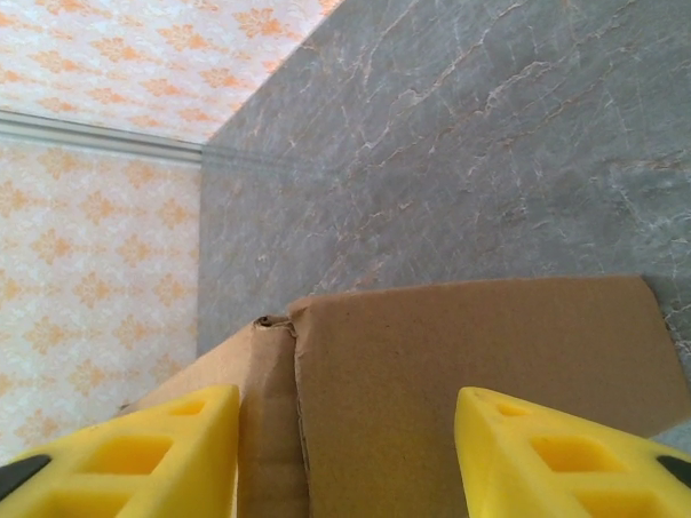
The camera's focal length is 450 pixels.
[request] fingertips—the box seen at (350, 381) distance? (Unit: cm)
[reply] 0.7 cm.
